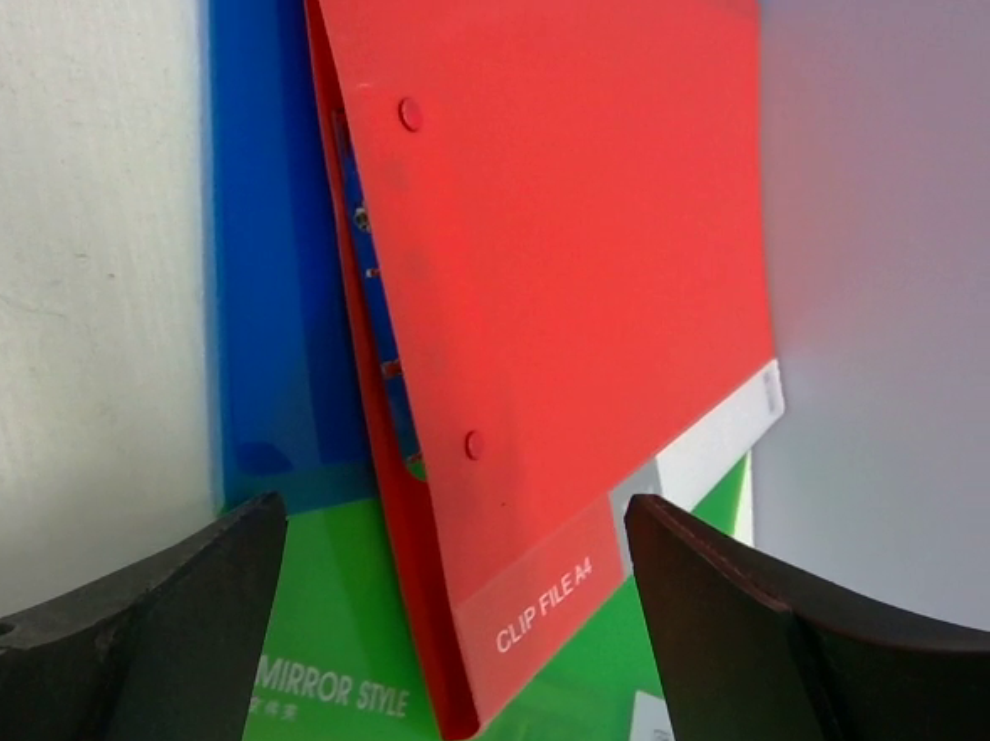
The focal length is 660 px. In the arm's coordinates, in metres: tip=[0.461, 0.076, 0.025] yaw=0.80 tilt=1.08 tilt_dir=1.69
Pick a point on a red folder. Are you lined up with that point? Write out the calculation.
Red folder: at (555, 148)
Spot straight below the gripper: (351, 488)
Gap right in the picture ≈ 0.078 m
Gap up in the picture ≈ 0.099 m
Picture right, in the arm's axes = (cos(yaw), sin(yaw)) = (cos(0.80), sin(0.80)) = (0.697, 0.717)
Picture up, in the arm's axes = (-sin(yaw), cos(yaw)) = (-0.717, 0.697)
Move = gap right × picture right + gap up × picture up = 0.078 × (0.697, 0.717) + 0.099 × (-0.717, 0.697) = (-0.017, 0.125) m
New position = tip + move = (0.461, 0.076) + (-0.017, 0.125) = (0.444, 0.201) m
Length of the move = √((-0.017)² + 0.125²) = 0.126 m
Lined up (within 0.02 m)? 0.126 ≥ 0.02, so no
